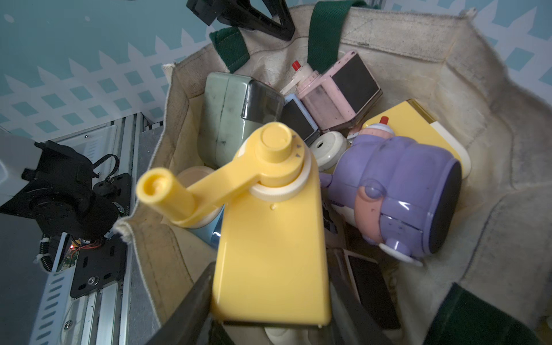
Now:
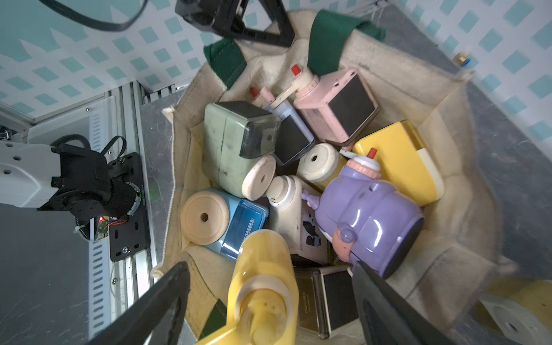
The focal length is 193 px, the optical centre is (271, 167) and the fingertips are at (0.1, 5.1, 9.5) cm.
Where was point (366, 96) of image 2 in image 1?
[368, 75]
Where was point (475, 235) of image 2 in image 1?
[535, 162]
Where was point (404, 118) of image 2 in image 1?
[409, 97]
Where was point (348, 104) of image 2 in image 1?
[352, 81]
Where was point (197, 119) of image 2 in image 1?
[198, 90]
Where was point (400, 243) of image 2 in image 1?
[443, 187]
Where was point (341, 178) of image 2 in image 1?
[354, 146]
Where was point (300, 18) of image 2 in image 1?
[299, 15]
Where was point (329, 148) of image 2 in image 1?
[335, 133]
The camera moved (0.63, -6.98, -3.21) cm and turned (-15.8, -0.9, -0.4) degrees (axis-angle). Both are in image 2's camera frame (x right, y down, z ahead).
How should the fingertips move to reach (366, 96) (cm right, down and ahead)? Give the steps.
Match in image 1: (368, 75)
Lens distortion: small
Without the rotation = (368, 75) rotated by (15.8, 0.9, 0.4) degrees = (393, -3)
Disparity in y = -3 − 96 = -99 px
Pixels from centre = -3 − 167 = -170 px
Depth = (focal length × move down − pixels from centre × move ahead) ÷ disparity = (193 × (-6.98) − (-170) × (-3.21)) ÷ (-99) = (-1347.14 − 545.7) ÷ (-99) = -1892.84 ÷ (-99) = 19.1 cm
Right of the camera ≈ 9.4 cm
Down from the camera ≈ -6.6 cm
Offset = (right, down, depth) − fingertips = (9.4, -6.6, 19.1) − (0.1, 5.1, 9.5) = (9.3, -11.7, 9.6) cm
Would the fingertips close on that exact spot? no
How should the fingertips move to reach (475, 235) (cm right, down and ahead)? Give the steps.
Match in image 1: (535, 162)
Lens distortion: small
Without the rotation = (535, 162) rotated by (15.8, 0.9, 0.4) degrees = (557, 108)
Disparity in y = 108 − 235 = -127 px
Pixels from centre = 108 − 167 = -59 px
Depth = (focal length × move down − pixels from centre × move ahead) ÷ disparity = (193 × (-6.98) − (-59) × (-3.21)) ÷ (-127) = (-1347.14 − 189.39) ÷ (-127) = -1536.53 ÷ (-127) = 12.1 cm
Right of the camera ≈ 12.8 cm
Down from the camera ≈ 4.0 cm
Offset = (right, down, depth) − fingertips = (12.8, 4.0, 12.1) − (0.1, 5.1, 9.5) = (12.7, -1.1, 2.6) cm
Would the fingertips close on that exact spot? no
